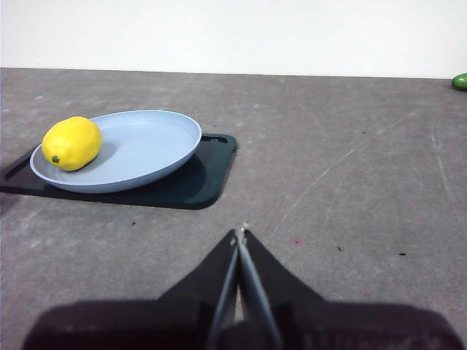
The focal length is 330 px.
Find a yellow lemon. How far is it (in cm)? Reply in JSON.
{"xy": [71, 142], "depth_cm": 36.6}
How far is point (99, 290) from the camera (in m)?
0.258
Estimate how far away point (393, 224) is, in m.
0.314
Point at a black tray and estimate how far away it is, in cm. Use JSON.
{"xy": [193, 187], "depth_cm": 36.3}
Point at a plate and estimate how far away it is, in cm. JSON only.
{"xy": [147, 144], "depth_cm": 44.1}
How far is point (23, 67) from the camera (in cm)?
83.4
